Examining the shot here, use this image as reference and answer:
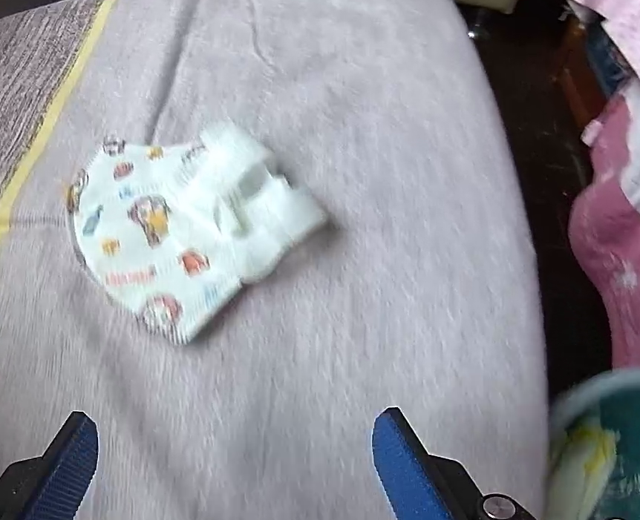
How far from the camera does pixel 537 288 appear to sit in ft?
0.607

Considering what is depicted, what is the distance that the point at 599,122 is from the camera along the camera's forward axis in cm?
54.2

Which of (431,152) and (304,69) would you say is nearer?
(431,152)

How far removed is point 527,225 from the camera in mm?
201

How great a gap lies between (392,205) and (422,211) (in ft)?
0.045

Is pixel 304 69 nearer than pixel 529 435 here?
No

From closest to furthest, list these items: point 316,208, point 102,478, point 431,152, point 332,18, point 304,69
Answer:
point 102,478, point 316,208, point 431,152, point 304,69, point 332,18

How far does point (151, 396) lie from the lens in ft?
0.516

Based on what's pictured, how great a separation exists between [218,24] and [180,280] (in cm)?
18.1

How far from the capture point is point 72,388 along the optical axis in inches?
6.16

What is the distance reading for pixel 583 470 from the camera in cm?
25.5

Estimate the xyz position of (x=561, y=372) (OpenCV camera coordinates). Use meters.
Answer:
(0.416, 0.175, 0.679)

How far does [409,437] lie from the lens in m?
0.100

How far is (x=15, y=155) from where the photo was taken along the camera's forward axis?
213 mm

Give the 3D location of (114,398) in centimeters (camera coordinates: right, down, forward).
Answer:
(-7.7, 5.3, 15.6)

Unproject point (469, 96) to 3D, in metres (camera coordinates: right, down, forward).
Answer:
(0.086, -0.091, 0.235)

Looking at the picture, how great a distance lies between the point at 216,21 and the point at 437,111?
0.149 meters

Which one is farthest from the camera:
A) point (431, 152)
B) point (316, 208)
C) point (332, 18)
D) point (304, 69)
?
point (332, 18)

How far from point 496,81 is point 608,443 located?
0.941 m

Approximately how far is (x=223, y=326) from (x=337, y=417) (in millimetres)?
56

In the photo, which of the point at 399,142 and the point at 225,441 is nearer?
the point at 225,441

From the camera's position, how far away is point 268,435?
0.153m

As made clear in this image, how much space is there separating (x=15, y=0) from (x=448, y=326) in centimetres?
91.0
